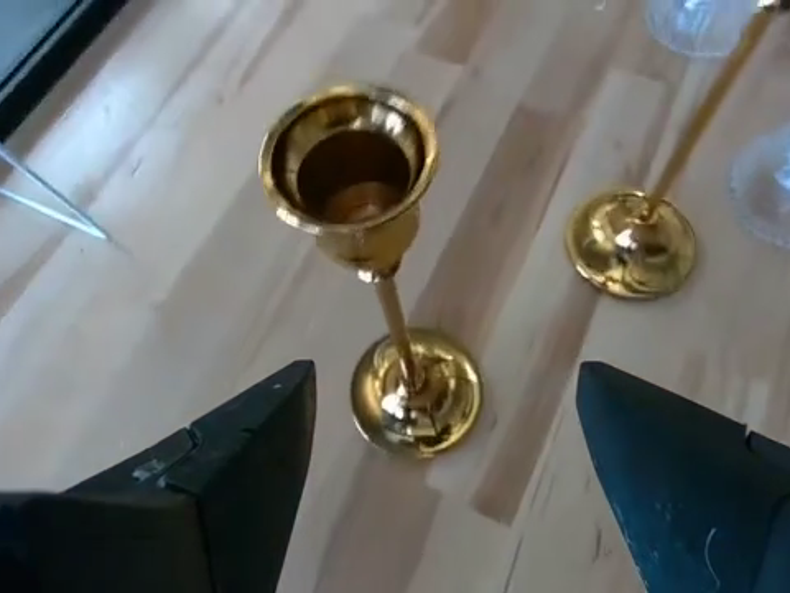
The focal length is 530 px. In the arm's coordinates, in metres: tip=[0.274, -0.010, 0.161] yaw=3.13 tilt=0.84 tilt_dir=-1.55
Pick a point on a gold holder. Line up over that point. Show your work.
Gold holder: at (349, 155)
Where the gripper would land: (435, 501)
Offset right in the picture ~ -0.017 m
Offset up in the picture ~ 0.040 m
Picture right, in the arm's axes = (cos(yaw), sin(yaw)) = (cos(3.13), sin(3.13)) = (-1.000, 0.012)
Picture up, in the arm's axes = (-sin(yaw), cos(yaw)) = (-0.012, -1.000)
Move = offset right * picture right + offset up * picture up = -0.017 * (-1.000, 0.012) + 0.040 * (-0.012, -1.000) = (0.017, -0.040) m
Target = tip + move = (0.274, -0.010) + (0.017, -0.040) = (0.291, -0.050) m
Distance to move = sqrt(0.017**2 + (-0.040)**2) = 0.043 m
Already lined up (within 0.02 m)? 0.043 >= 0.02, so no
